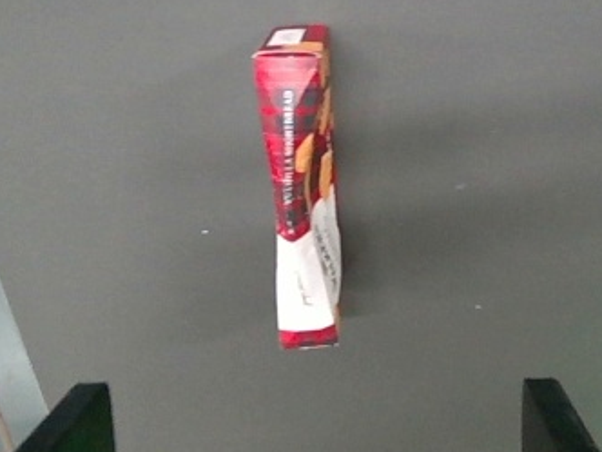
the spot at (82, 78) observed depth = 21.4 in.
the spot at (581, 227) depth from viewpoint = 22.7 in.
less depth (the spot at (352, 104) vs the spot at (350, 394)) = The spot at (352, 104).
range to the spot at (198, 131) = 21.9 in.
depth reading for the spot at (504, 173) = 22.1 in.
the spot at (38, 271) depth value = 24.2 in.
